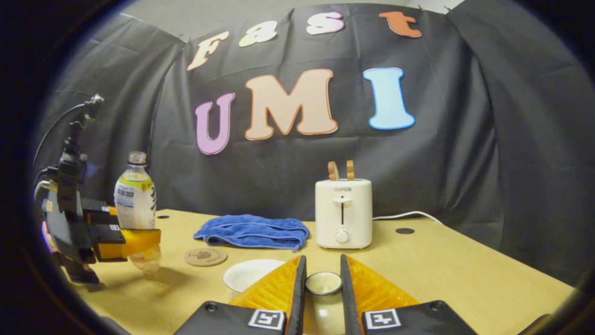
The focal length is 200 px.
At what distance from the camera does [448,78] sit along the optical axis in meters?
0.557

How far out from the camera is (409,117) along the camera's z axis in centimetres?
66.0

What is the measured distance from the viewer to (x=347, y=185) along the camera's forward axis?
439mm

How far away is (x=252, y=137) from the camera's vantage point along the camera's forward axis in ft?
2.706

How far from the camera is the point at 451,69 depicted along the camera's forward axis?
0.546 metres

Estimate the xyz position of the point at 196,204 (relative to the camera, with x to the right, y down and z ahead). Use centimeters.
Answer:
(-51.4, 19.8, 87.9)

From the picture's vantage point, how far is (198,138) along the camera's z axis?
0.895 metres

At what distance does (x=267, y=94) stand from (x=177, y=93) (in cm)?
63.0

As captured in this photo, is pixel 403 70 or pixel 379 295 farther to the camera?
pixel 403 70

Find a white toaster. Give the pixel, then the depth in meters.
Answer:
[342, 213], 0.433 meters

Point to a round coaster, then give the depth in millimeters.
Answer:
[205, 256], 362 millimeters

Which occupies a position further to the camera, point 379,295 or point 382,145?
point 382,145

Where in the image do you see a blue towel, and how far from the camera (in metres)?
[253, 232], 0.485 metres

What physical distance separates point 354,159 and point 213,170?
0.635m

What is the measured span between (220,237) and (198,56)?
123.1 cm

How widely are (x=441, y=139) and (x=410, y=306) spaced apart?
749 mm

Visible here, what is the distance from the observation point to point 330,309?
9.1cm

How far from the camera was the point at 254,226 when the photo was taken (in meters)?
0.504

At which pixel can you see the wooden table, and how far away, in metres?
[453,277], 0.200 metres

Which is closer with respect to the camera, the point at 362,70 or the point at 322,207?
the point at 322,207

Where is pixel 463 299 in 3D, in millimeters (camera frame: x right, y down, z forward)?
(219, 208, 132)

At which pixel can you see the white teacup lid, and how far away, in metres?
(323, 315), 0.087 metres

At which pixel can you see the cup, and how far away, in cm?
[249, 272], 22.9 cm
